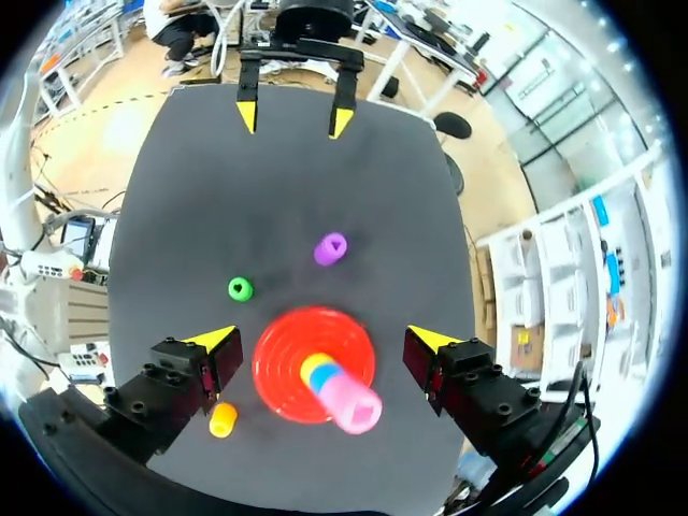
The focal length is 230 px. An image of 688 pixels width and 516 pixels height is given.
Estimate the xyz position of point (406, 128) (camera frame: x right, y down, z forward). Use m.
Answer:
(0.180, -0.292, 0.463)

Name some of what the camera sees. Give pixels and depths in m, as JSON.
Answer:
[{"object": "pink cylinder", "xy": [355, 406], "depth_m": 0.138}]

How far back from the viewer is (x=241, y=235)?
30.9 cm

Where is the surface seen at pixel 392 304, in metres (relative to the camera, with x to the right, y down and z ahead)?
(0.097, 0.084, 0.342)

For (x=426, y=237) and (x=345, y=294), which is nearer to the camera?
(x=345, y=294)

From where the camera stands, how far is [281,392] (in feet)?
0.808

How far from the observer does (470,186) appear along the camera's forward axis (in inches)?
60.19

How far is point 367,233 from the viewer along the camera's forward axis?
361 mm

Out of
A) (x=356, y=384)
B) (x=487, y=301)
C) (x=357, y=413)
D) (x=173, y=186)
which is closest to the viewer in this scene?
(x=357, y=413)

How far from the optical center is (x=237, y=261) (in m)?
0.299

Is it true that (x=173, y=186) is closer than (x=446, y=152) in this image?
Yes

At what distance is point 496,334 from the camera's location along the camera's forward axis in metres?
1.257

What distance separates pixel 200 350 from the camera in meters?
0.070

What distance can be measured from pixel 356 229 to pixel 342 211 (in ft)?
0.121

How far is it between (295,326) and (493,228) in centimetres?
185.5

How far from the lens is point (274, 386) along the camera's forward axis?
0.811ft

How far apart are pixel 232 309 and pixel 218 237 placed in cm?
10.5

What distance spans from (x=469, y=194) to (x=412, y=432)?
1.711 meters
